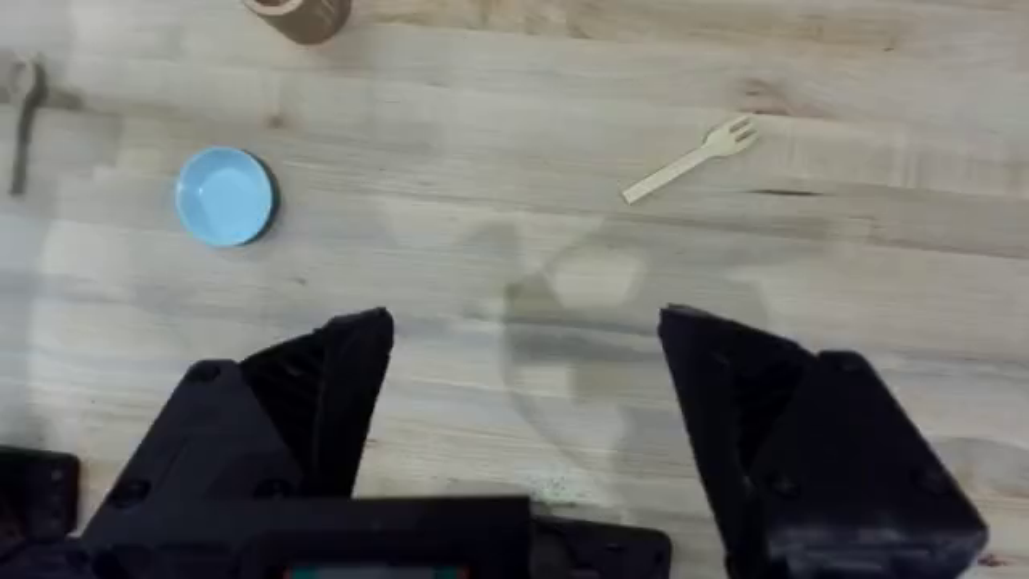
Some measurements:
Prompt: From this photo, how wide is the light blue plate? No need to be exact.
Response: Something like 79 mm.

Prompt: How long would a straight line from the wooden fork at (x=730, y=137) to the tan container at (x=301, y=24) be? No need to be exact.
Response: Estimated: 334 mm.

